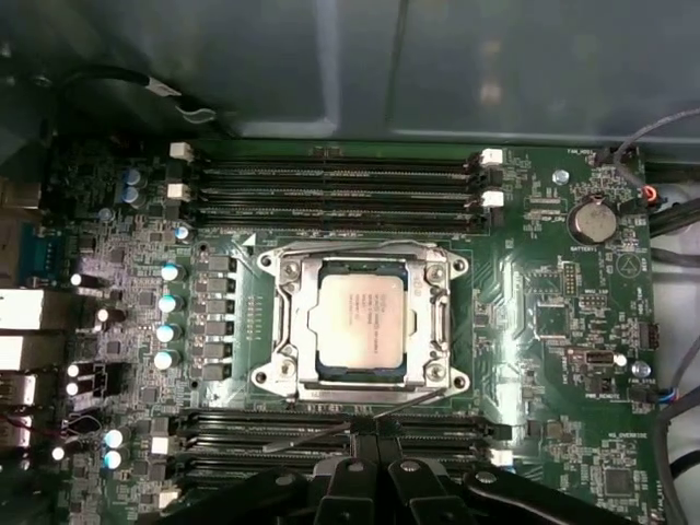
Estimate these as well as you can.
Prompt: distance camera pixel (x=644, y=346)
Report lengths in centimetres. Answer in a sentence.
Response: It's about 20.5 centimeters away.

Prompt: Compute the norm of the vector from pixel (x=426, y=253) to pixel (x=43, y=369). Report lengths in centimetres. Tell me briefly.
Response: Close to 18.8 centimeters.

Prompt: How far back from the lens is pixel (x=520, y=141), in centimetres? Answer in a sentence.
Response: The depth is 21.8 centimeters.

